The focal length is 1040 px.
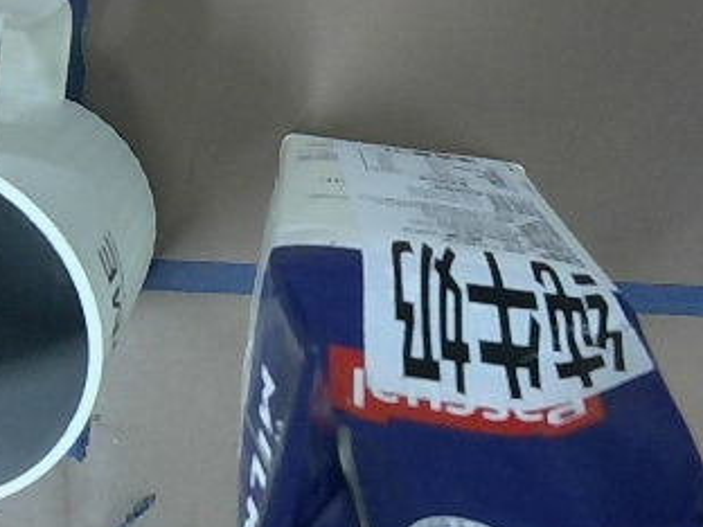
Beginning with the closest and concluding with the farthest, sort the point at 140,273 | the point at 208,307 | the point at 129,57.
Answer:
1. the point at 140,273
2. the point at 129,57
3. the point at 208,307

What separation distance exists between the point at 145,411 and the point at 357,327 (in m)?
0.17

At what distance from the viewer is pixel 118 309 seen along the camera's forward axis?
0.777 feet

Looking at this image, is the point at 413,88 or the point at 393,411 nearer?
the point at 393,411

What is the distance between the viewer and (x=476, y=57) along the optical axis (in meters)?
0.30

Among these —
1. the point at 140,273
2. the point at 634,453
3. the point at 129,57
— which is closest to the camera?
the point at 634,453

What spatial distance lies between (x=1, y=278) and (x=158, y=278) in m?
0.05

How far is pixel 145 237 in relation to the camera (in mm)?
288

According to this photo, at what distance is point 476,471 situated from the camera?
15.3cm

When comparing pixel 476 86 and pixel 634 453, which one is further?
pixel 476 86

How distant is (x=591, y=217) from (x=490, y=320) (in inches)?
5.47

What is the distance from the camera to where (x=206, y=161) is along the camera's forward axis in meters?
0.31

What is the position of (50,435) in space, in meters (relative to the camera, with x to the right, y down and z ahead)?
(-0.069, 0.040, 0.239)

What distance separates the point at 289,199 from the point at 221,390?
112 millimetres

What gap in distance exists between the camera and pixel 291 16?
0.29 m

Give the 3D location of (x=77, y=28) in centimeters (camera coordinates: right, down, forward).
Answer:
(-7.7, -6.6, 29.6)

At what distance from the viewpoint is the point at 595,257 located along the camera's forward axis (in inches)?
12.55

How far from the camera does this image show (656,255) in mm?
319

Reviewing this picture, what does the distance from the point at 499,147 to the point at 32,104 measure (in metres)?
0.13

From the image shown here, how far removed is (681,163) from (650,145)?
11mm

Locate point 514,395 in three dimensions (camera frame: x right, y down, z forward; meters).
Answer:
(0.027, 0.022, 0.170)

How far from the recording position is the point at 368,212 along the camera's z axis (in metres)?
0.22

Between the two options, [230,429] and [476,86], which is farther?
[230,429]
